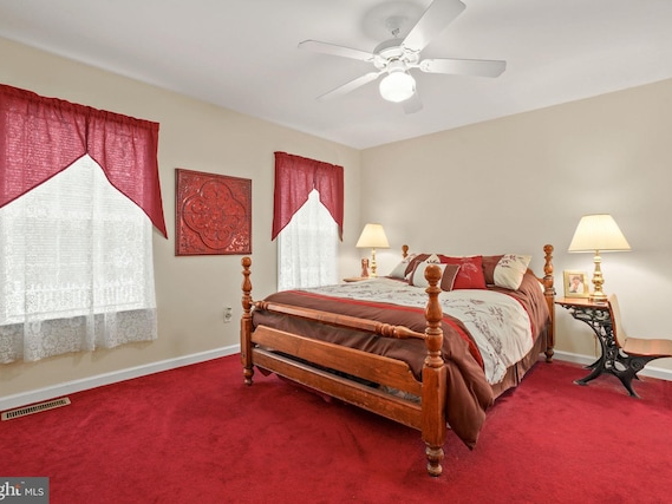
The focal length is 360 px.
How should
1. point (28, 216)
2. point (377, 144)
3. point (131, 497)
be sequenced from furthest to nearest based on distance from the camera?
point (377, 144) → point (28, 216) → point (131, 497)

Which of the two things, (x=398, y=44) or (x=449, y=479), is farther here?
(x=398, y=44)

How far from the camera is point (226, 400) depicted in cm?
260

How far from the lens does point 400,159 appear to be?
473 centimetres

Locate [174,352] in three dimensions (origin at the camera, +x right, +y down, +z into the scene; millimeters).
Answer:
(-1462, 908, 3337)

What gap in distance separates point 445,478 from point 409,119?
11.2ft

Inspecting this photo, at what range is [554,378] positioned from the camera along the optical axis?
297 cm

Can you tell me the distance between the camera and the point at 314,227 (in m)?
4.54

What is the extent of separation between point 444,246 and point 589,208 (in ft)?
4.86

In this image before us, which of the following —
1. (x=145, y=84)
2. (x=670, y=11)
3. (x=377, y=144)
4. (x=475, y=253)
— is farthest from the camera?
(x=377, y=144)

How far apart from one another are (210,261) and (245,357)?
45.3 inches

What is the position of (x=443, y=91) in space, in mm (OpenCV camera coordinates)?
(958, -1430, 3215)

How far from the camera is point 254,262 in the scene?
396 cm

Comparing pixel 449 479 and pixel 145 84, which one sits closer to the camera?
pixel 449 479

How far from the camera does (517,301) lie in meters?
2.82

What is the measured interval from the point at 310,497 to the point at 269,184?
123 inches

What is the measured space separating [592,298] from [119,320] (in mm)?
3860

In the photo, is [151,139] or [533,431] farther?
[151,139]

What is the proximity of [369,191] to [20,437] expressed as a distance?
4.20 m

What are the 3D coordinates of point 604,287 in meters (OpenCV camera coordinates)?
(2.44, 0.32, 3.25)

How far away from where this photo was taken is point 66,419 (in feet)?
7.70

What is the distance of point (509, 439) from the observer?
2.02 meters

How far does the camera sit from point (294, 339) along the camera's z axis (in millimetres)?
2516
